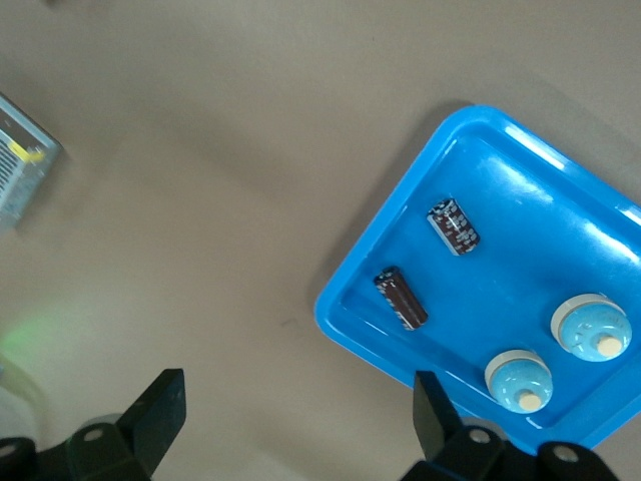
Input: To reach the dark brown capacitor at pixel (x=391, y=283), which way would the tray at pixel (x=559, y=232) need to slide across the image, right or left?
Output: left
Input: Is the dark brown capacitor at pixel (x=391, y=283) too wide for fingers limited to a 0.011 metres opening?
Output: yes
